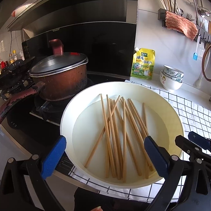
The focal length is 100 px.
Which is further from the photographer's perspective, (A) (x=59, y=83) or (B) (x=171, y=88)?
(B) (x=171, y=88)

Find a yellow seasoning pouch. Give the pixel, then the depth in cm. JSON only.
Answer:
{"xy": [143, 65], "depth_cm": 48.9}

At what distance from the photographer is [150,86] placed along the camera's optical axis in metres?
0.468

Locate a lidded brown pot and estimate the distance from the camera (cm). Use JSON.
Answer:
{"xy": [60, 78], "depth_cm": 22.3}

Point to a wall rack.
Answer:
[209,39]

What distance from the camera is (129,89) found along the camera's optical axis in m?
0.318

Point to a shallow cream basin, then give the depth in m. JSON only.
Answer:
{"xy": [66, 123], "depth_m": 0.210}

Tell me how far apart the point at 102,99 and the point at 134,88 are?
0.112m

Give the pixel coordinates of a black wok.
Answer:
[8,76]

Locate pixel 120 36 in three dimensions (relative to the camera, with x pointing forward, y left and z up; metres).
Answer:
(0.378, -0.069, 0.324)

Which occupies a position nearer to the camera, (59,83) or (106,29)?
(59,83)

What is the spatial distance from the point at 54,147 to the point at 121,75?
50.0 centimetres

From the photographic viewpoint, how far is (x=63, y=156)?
204 millimetres

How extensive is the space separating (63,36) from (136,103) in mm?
530

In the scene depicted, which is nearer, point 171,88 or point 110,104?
point 110,104

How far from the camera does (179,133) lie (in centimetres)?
18.7

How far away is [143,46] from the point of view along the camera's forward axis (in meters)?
0.443

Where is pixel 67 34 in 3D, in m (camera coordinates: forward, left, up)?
(0.423, 0.213, 0.399)

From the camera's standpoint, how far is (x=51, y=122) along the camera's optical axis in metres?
0.282

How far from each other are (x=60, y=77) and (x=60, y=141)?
7.22 inches

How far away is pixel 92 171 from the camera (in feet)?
0.549

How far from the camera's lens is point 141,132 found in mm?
242
